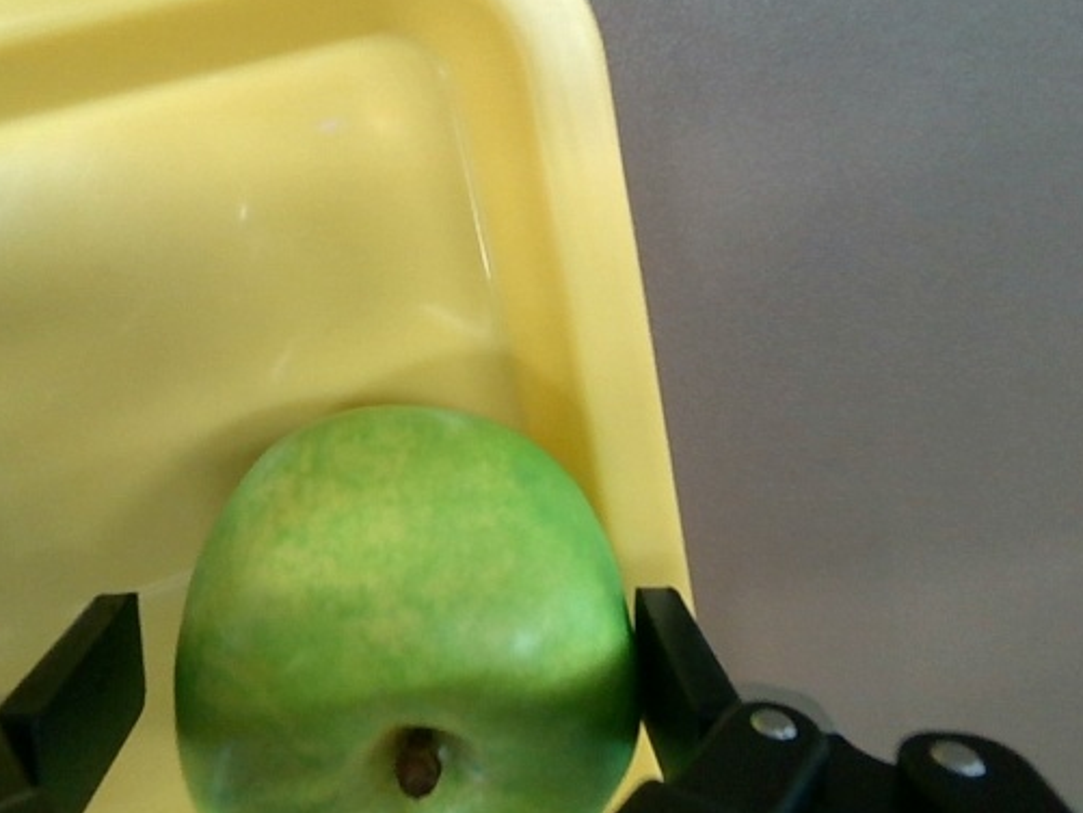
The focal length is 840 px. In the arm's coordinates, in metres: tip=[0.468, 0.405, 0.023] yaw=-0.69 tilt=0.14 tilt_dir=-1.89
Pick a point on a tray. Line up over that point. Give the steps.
Tray: at (128, 195)
Going straight down, the gripper lands at: (388, 606)
Offset right in the picture ≈ -0.049 m
Offset up in the picture ≈ 0.079 m
Picture right, in the arm's axes = (cos(yaw), sin(yaw)) = (cos(-0.69), sin(-0.69)) = (0.771, -0.637)
Picture up, in the arm's axes = (-sin(yaw), cos(yaw)) = (0.637, 0.771)
Move = offset right × picture right + offset up × picture up = -0.049 × (0.771, -0.637) + 0.079 × (0.637, 0.771) = (0.013, 0.092) m
Goal = tip + move = (0.468, 0.405) + (0.013, 0.092) = (0.481, 0.497) m
Distance to move = √(0.013² + 0.092²) = 0.093 m
Lined up to begin with (within 0.02 m)? 0.093 ≥ 0.02, so no
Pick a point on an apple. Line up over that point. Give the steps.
Apple: at (407, 623)
Going straight down, the gripper lands at: (388, 606)
Offset right in the picture ≈ 0.004 m
Offset up in the picture ≈ 0.025 m (measured in the arm's xy plane; from this camera angle, the point appears below the landing spot)
Picture right, in the arm's axes = (cos(yaw), sin(yaw)) = (cos(-0.69), sin(-0.69)) = (0.771, -0.637)
Picture up, in the arm's axes = (-sin(yaw), cos(yaw)) = (0.637, 0.771)
Move = offset right × picture right + offset up × picture up = 0.004 × (0.771, -0.637) + 0.025 × (0.637, 0.771) = (0.019, 0.017) m
Goal = tip + move = (0.468, 0.405) + (0.019, 0.017) = (0.487, 0.422) m
Distance to move = √(0.019² + 0.017²) = 0.025 m
Lined up to begin with (within 0.02 m)? 0.025 ≥ 0.02, so no
